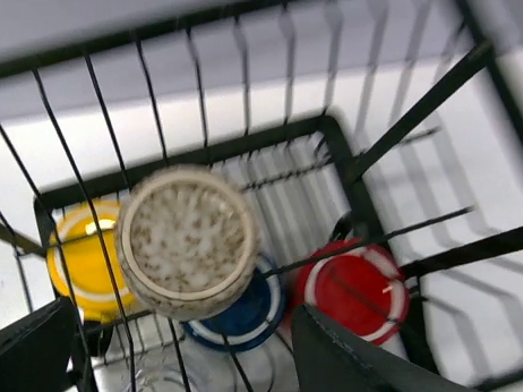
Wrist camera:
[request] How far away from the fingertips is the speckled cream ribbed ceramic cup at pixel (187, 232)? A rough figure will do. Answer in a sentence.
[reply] Distance from the claw tips to the speckled cream ribbed ceramic cup at pixel (187, 232) is estimated at 6cm.
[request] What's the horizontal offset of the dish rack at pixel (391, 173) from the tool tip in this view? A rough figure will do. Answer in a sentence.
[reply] The left/right gap between the gripper fingers and the dish rack at pixel (391, 173) measures 20cm right.
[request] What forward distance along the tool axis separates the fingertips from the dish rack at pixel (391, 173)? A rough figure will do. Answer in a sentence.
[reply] The fingertips would draw level with the dish rack at pixel (391, 173) after a forward move of 28cm.
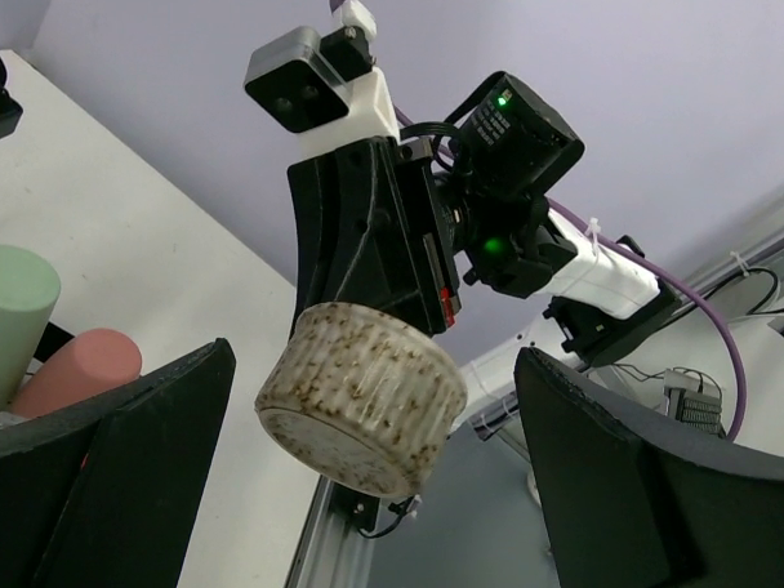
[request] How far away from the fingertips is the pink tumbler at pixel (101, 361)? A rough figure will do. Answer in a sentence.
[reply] Distance from the claw tips to the pink tumbler at pixel (101, 361) is estimated at 33cm.
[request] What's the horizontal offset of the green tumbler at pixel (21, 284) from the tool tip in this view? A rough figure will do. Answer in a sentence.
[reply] The left/right gap between the gripper fingers and the green tumbler at pixel (21, 284) measures 26cm left.
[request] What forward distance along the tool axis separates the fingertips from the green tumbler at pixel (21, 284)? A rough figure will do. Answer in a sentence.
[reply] The fingertips would draw level with the green tumbler at pixel (21, 284) after a forward move of 15cm.
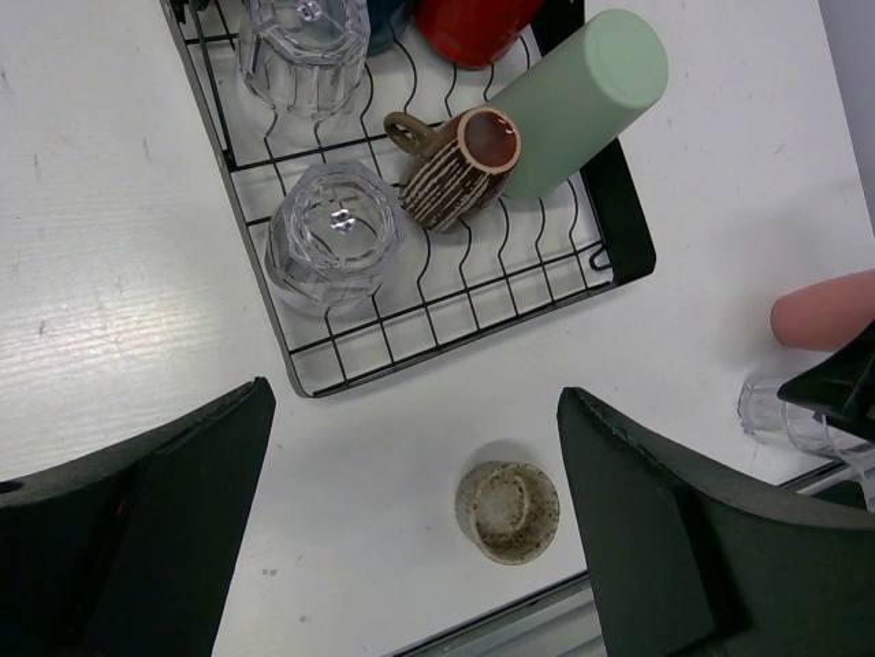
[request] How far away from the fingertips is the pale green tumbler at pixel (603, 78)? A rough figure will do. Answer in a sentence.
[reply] Distance from the claw tips to the pale green tumbler at pixel (603, 78) is estimated at 24cm.
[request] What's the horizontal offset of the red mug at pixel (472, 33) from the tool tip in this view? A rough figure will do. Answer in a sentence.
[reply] The left/right gap between the gripper fingers and the red mug at pixel (472, 33) measures 3cm right.
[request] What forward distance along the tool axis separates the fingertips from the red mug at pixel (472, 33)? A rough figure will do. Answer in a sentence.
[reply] The fingertips would draw level with the red mug at pixel (472, 33) after a forward move of 33cm.
